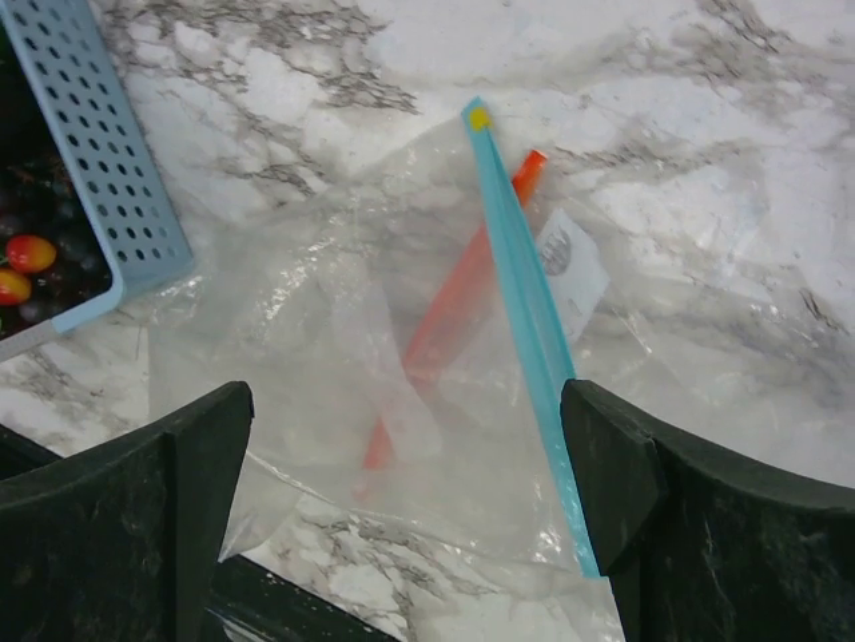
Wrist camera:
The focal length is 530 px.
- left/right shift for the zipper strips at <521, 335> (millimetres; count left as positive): -52
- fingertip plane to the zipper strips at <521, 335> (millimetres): 75
